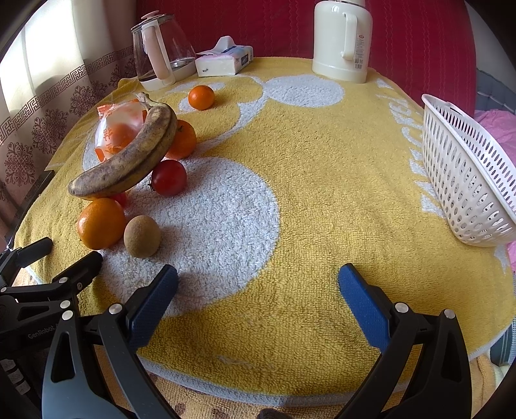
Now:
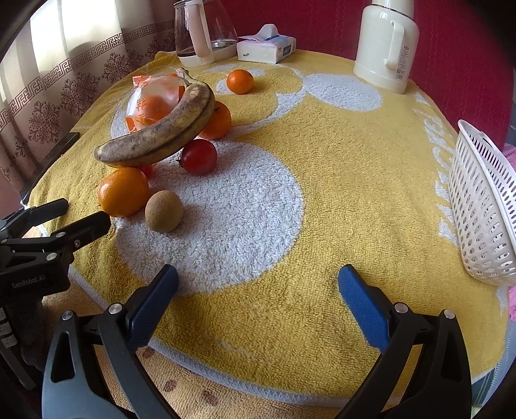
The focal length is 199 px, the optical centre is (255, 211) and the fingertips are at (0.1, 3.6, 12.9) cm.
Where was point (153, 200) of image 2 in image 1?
[129, 226]
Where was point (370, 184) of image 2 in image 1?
[343, 175]
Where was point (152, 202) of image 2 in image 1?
[129, 229]
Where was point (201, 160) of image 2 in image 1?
[171, 180]
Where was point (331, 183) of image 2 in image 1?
[303, 181]
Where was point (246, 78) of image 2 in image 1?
[207, 93]
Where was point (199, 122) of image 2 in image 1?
[163, 143]
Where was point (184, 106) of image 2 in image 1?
[147, 130]
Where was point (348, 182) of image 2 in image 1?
[320, 177]
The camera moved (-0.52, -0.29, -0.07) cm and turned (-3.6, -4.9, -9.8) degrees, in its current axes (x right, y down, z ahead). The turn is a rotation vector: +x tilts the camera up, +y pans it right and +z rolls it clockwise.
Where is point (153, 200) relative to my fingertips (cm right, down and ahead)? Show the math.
In image 1: (129, 226)
Lens distortion: too large to triangulate
Estimated depth ≈ 12.0 cm
Right of the camera ≈ -6.8 cm
Down from the camera ≈ -0.7 cm
Offset = (right, down, depth) − fingertips = (-6.8, -0.7, 12.0) − (0.1, 3.6, 12.9) = (-6.9, -4.3, -0.9) cm
Would closing now pinch that exact spot? no
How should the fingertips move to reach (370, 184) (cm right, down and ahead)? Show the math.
In image 1: (343, 175)
Lens distortion: too large to triangulate
Estimated depth ≈ 14.7 cm
Right of the camera ≈ 9.7 cm
Down from the camera ≈ -2.3 cm
Offset = (right, down, depth) − fingertips = (9.7, -2.3, 14.7) − (0.1, 3.6, 12.9) = (9.6, -5.9, 1.8) cm
Would closing now pinch that exact spot? no
